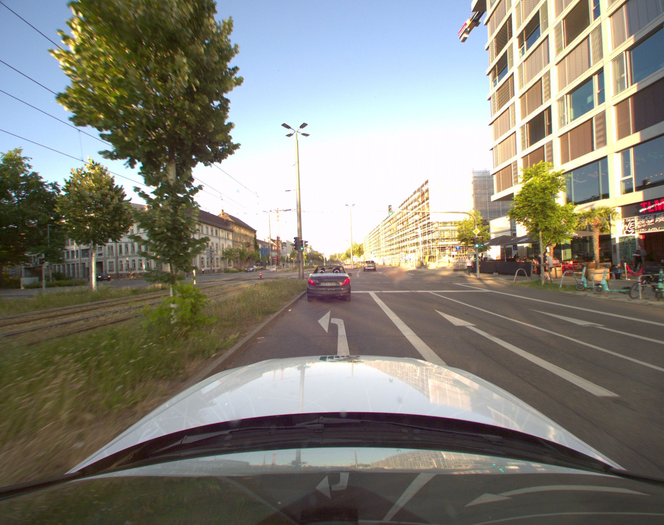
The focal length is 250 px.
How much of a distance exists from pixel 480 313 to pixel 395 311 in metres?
2.33

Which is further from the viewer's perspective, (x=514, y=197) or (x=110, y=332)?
(x=514, y=197)

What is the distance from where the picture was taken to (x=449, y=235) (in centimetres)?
5960

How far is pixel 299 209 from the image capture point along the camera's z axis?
20.2 meters

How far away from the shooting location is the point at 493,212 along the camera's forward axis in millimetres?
58539

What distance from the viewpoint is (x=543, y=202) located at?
502 inches

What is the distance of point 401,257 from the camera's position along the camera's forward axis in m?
53.9

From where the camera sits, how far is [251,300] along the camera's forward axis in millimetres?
9176

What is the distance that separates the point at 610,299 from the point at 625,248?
14391 millimetres

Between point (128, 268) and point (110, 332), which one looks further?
point (128, 268)

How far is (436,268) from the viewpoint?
37.6 meters

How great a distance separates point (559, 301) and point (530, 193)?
21.8ft

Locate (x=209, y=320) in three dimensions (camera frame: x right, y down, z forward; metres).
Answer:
(-2.43, 1.11, 4.73)

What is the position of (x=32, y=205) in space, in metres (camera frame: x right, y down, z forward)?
(-43.86, -7.87, 35.78)

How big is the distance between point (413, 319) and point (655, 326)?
5218mm

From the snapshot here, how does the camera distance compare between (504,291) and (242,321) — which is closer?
(242,321)

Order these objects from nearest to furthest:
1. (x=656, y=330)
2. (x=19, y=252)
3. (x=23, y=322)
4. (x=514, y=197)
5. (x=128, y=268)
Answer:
1. (x=656, y=330)
2. (x=23, y=322)
3. (x=514, y=197)
4. (x=19, y=252)
5. (x=128, y=268)

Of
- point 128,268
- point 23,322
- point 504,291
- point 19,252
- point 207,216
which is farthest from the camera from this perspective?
point 207,216

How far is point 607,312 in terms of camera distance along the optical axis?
698cm

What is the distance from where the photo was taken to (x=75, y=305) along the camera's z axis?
399 inches

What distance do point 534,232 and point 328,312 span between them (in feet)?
45.0

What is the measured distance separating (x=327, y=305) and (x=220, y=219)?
74110 mm

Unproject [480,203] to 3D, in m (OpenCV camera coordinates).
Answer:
(33.79, -13.35, 58.48)
